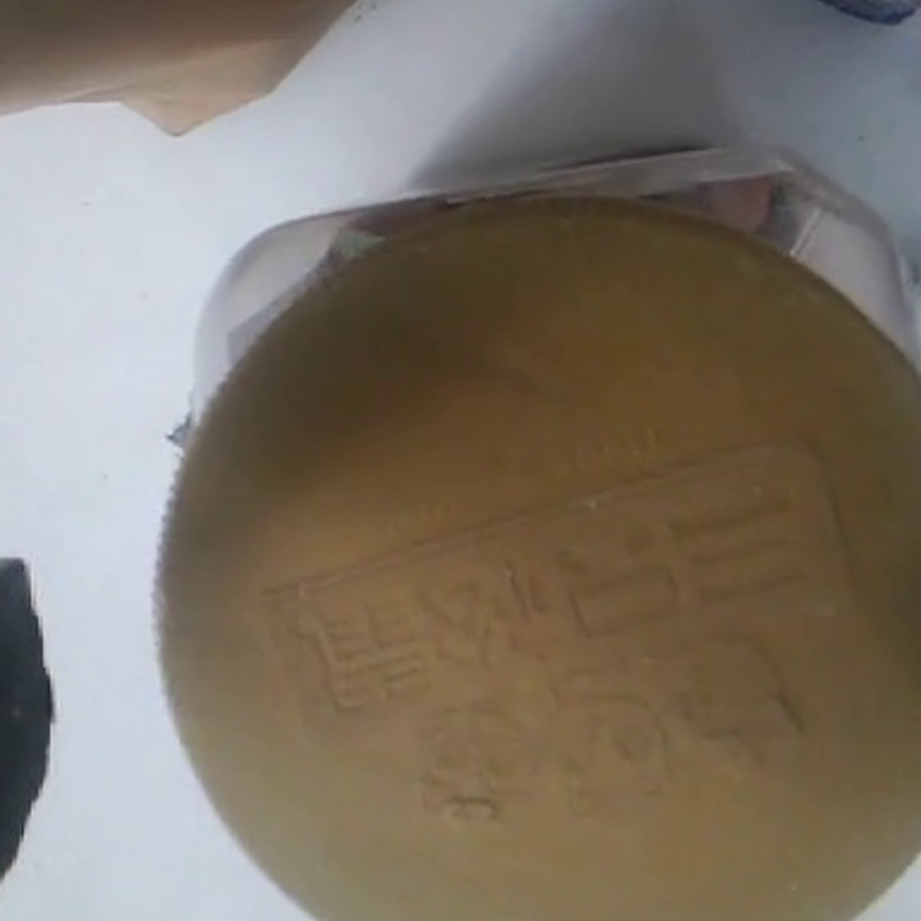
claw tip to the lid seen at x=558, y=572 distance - 10 mm
